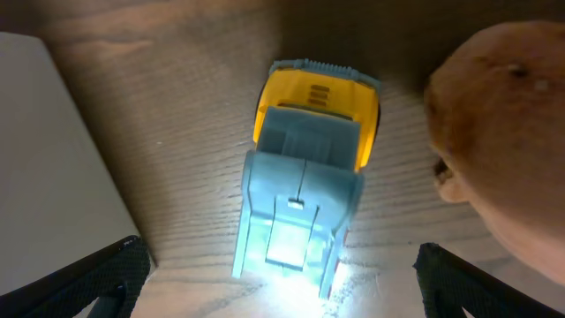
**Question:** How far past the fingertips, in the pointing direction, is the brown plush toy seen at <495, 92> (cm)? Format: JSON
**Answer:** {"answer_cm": 3.3}

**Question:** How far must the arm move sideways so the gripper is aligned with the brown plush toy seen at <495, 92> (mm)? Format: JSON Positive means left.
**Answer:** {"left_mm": -79}

